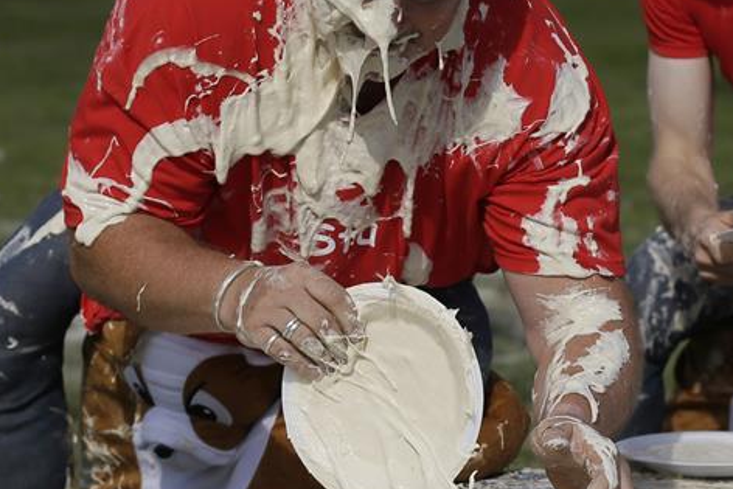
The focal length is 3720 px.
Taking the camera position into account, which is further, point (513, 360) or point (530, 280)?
point (513, 360)

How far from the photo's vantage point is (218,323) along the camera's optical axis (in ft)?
18.4

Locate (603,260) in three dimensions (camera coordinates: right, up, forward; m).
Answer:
(0.38, -0.03, 6.02)

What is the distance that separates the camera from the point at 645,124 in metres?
18.8

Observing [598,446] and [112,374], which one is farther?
[112,374]

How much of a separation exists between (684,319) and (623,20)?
1903cm

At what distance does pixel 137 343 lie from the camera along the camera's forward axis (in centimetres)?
690

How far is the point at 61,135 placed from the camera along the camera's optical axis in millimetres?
18882

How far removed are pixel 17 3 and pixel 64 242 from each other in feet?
77.2

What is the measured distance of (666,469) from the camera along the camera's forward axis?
20.6 ft

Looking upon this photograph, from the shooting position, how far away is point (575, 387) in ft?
18.5

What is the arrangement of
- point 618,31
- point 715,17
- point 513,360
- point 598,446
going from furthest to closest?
point 618,31 → point 513,360 → point 715,17 → point 598,446

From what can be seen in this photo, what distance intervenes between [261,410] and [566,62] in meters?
1.09

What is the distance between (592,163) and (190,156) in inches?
26.1

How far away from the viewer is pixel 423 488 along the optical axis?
5447mm

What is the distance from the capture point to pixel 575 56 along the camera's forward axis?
6.14m

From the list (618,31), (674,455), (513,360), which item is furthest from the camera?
(618,31)

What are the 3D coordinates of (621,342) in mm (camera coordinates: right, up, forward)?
(402, -154, 5852)

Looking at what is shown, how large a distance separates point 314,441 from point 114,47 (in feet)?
2.68

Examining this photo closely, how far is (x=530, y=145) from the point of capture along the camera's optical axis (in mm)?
6013

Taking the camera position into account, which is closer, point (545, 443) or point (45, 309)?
point (545, 443)

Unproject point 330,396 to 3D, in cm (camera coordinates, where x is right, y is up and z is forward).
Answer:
(-5, -22, 549)

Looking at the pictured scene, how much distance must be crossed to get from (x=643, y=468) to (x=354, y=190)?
2.37ft
